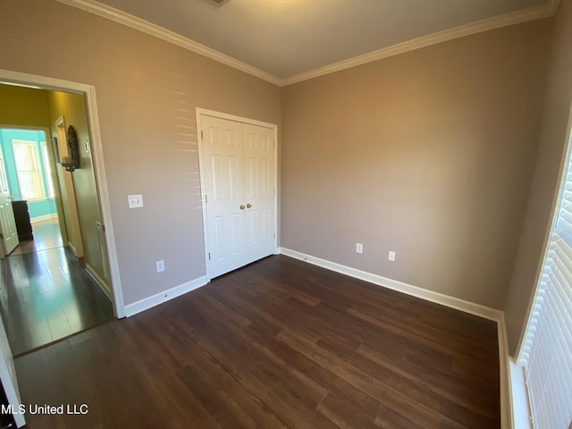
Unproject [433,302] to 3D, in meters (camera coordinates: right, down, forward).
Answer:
(1.60, 0.95, 2.50)

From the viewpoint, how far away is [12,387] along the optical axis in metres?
1.25

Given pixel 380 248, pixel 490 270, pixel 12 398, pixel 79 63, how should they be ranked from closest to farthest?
pixel 12 398 < pixel 79 63 < pixel 490 270 < pixel 380 248

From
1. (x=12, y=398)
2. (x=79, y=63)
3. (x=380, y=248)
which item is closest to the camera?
(x=12, y=398)

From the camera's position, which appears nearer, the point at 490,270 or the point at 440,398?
the point at 440,398

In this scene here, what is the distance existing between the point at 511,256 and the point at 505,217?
361 millimetres

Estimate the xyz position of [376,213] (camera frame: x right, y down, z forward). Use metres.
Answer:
(1.09, -0.02, 2.76)

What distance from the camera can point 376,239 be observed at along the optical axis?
2.81 m

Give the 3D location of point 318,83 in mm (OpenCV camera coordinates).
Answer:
(429, -1721, 3037)

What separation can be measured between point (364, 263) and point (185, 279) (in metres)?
2.19

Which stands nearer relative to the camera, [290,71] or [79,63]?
[79,63]

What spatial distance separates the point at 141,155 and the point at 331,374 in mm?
2437

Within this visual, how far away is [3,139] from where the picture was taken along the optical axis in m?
5.09

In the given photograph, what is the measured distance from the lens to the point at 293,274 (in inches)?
124

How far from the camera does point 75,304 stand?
7.97ft

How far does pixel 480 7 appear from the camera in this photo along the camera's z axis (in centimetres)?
178

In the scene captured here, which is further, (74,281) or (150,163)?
(74,281)

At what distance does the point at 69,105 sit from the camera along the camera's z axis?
2740 mm

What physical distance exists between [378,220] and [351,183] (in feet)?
1.83

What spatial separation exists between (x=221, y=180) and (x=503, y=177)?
9.36 feet

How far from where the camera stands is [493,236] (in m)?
2.13

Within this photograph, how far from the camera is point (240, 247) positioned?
3.29 m

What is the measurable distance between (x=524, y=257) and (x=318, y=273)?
2.04m
